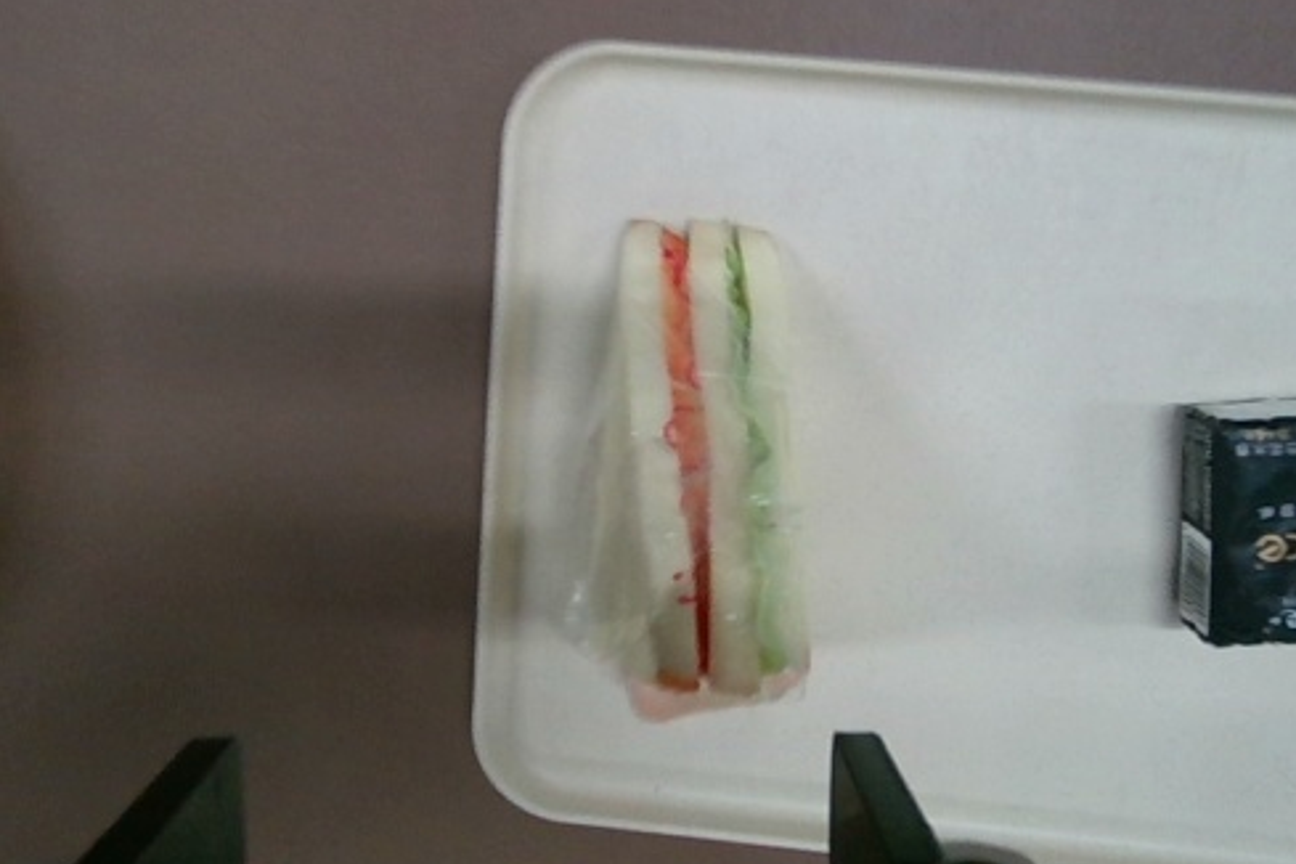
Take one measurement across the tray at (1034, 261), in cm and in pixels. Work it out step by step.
Real span ≈ 25.9 cm
Edge pixels: (987, 841), (1048, 80)
Apparent span = √((1048 - 987)² + (841 - 80)²) = 763 px
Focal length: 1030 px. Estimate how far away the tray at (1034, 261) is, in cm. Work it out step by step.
Distance from the camera = focal length × real span / apparent span = 1030 × 25.9 / 763 = 35.0 cm
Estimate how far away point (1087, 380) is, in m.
0.332
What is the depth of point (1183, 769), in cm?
34.9
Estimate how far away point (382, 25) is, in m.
0.334
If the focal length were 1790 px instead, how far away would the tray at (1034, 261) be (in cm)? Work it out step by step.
Distance from the camera = focal length × real span / apparent span = 1790 × 25.9 / 763 = 60.8 cm
